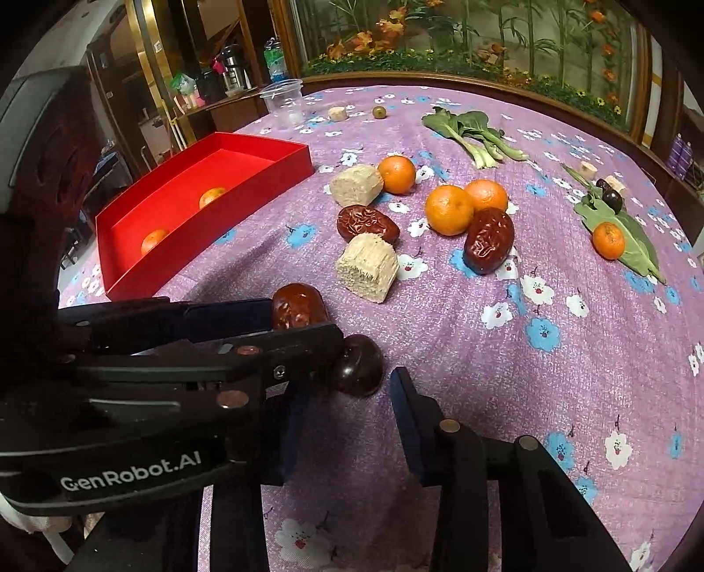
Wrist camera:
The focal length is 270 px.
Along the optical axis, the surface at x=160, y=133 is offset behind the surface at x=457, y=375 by 107 inches.
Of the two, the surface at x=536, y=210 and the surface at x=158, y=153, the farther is the surface at x=158, y=153.
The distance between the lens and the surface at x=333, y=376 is 5 inches.
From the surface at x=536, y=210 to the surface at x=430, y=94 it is 19 inches.
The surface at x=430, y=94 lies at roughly 18 inches from the camera.
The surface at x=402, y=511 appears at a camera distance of 3 inches.
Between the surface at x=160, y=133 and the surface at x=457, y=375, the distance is 192 inches.
